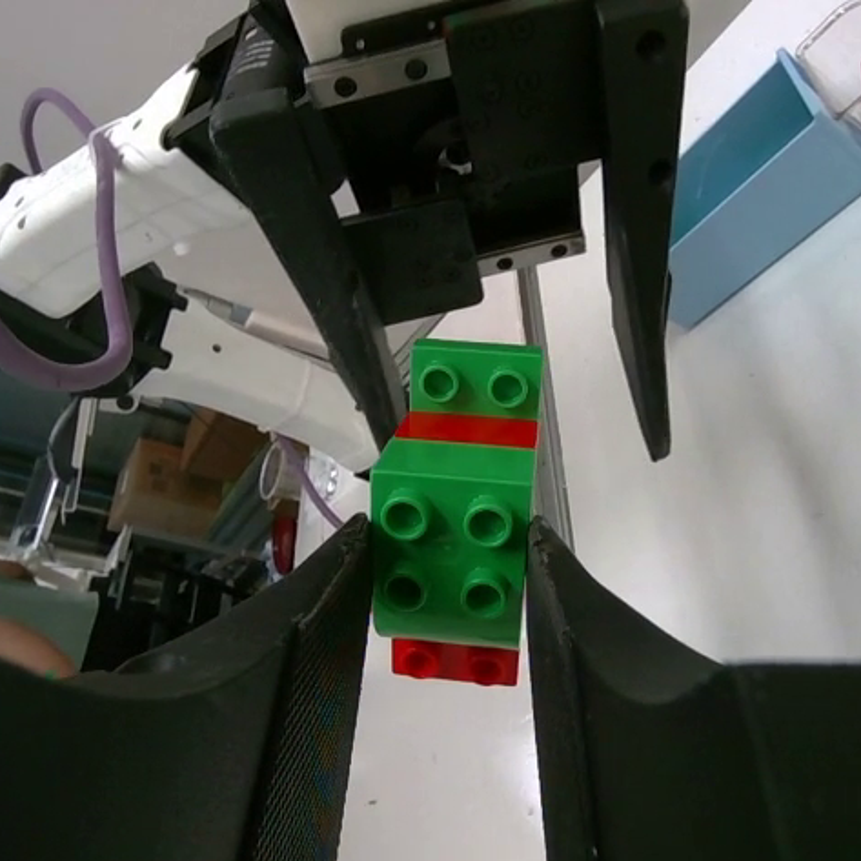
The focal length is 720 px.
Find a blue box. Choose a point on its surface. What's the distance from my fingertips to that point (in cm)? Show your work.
Where the fingertips would meet: pixel (452, 527), depth ≈ 14.9 cm
Blue box: pixel (779, 164), depth ≈ 42.7 cm
Ahead = object depth - fingertip depth = 42.7 - 14.9 = 27.8 cm
Right of the fingertips ≈ 18.5 cm
Down from the fingertips ≈ -18.7 cm
Total distance = √(ahead² + right² + down²) = √(27.8² + 18.5² + (-18.7)²) = 38.3 cm
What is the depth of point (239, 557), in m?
3.245
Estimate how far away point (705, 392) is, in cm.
51.6
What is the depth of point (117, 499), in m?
4.385
